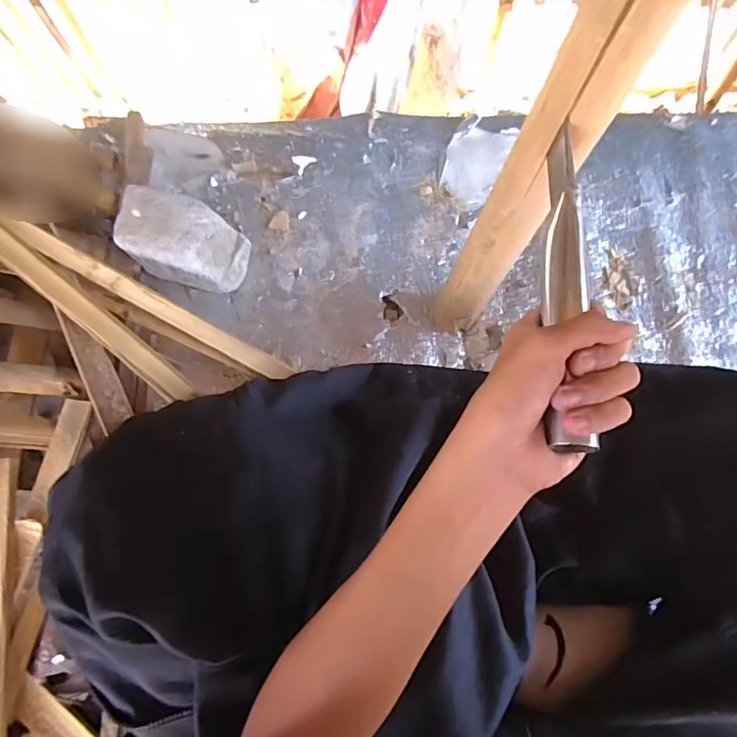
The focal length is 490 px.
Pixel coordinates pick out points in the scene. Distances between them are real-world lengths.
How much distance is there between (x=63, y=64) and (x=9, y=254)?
1.423m

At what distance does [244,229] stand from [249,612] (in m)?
0.527

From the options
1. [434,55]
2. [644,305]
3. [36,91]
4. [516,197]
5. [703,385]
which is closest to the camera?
[516,197]

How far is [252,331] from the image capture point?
65.4cm

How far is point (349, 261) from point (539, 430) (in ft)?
1.520

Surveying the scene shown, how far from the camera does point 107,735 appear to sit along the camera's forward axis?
47.5cm

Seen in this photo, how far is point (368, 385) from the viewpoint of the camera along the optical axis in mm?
602

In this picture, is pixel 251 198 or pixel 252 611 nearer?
pixel 252 611

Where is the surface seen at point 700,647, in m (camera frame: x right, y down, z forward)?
(0.262, 0.220, 0.387)

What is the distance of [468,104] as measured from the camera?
1.444 m

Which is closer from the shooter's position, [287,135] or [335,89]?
[287,135]

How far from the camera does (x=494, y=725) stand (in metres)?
0.379

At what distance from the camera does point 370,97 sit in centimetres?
122.9

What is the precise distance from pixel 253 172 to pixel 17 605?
24.48 inches

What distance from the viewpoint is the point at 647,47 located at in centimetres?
30.4

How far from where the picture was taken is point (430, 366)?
64.0cm

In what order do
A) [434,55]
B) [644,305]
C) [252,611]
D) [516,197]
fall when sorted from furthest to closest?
[434,55]
[644,305]
[516,197]
[252,611]

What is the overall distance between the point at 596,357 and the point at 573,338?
0.061ft

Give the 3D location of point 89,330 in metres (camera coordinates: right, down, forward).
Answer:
(-0.321, -0.045, 0.563)

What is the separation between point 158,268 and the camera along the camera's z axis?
2.110 feet

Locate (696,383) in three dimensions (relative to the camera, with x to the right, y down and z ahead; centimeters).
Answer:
(37.5, 1.6, 55.3)

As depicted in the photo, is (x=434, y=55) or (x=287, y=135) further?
(x=434, y=55)

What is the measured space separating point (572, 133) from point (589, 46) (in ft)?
0.199
